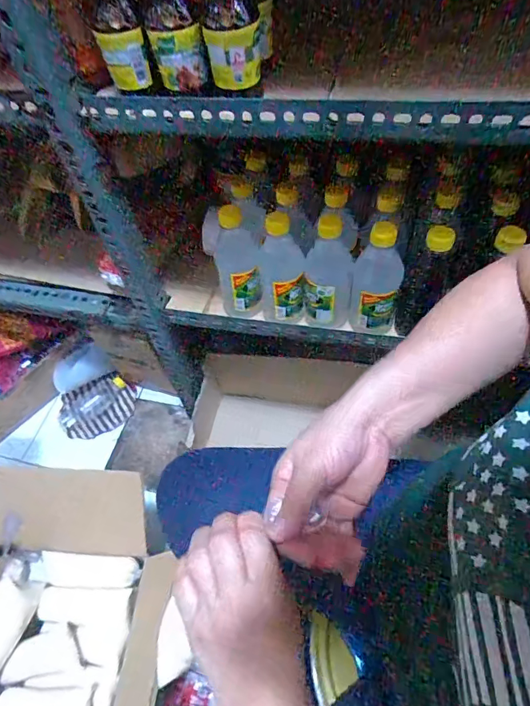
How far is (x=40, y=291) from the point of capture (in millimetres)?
758

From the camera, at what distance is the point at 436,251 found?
50.5 cm

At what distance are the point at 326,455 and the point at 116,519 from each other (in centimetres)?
46.5

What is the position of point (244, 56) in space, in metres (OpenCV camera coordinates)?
(-0.017, -0.250, 0.368)

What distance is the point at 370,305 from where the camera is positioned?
0.58 meters

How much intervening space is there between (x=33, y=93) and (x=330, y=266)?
1.202ft

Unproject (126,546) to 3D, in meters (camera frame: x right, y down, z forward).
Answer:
(-0.206, 0.288, 0.657)

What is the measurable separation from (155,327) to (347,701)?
0.56 m

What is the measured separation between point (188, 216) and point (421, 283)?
11.90 inches

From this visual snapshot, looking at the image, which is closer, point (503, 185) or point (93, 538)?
point (503, 185)

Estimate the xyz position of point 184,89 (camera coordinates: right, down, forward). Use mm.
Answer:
(-74, -241, 400)

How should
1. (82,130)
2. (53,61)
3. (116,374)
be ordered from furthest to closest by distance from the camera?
(116,374)
(82,130)
(53,61)

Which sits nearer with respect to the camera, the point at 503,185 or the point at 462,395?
the point at 462,395

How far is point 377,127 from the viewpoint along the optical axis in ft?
1.22

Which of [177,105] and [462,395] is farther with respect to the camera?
[177,105]

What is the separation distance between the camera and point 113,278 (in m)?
0.68

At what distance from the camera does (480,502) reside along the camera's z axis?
0.798 feet

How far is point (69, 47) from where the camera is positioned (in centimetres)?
38.4

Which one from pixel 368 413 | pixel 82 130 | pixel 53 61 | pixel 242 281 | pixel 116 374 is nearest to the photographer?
pixel 368 413

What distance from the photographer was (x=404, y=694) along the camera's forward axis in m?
0.26

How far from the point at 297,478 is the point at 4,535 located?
567 millimetres

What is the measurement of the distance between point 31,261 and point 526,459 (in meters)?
0.77

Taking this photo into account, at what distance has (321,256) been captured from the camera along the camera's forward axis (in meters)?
0.56
